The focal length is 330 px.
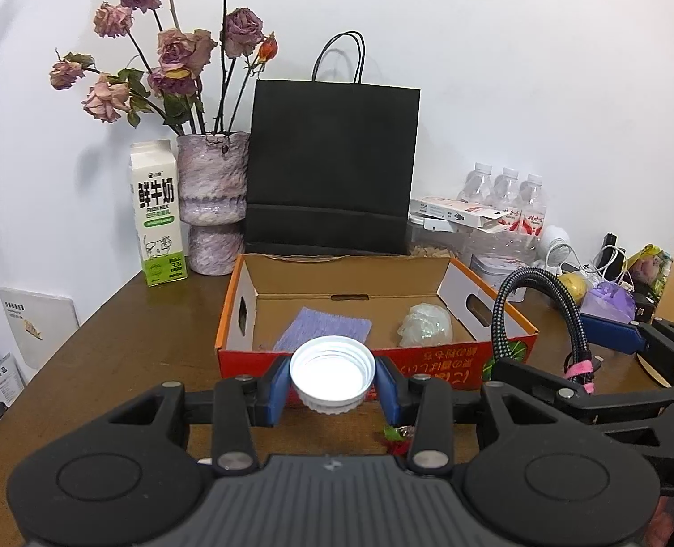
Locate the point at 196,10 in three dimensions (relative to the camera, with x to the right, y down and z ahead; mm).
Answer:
(-270, -513, 453)

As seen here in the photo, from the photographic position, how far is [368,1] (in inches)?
18.09

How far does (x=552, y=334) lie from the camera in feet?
1.458

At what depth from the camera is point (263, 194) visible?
502 millimetres

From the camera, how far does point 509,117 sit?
0.542 meters

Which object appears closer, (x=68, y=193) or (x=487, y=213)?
(x=487, y=213)

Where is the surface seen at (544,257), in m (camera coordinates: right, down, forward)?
(0.426, -0.035, 0.589)

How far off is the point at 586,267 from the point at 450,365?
1.851ft

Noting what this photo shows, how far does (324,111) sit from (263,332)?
0.328 metres

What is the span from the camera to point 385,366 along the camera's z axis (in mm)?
134

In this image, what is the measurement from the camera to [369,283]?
508 mm

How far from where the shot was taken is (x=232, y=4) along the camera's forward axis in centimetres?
45.5

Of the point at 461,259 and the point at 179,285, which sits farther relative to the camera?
the point at 461,259

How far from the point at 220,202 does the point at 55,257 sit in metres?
0.593

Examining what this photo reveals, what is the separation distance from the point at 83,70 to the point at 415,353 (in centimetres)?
64.3

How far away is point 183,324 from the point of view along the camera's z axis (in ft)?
1.342

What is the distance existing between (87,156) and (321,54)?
0.550 m

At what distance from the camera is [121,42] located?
1.520 ft

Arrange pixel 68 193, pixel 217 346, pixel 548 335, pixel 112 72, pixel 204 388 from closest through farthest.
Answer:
1. pixel 217 346
2. pixel 204 388
3. pixel 548 335
4. pixel 112 72
5. pixel 68 193

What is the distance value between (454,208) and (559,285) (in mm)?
332

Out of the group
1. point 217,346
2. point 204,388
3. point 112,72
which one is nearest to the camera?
point 217,346

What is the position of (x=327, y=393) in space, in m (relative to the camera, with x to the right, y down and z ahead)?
(-0.004, 0.050, 0.133)
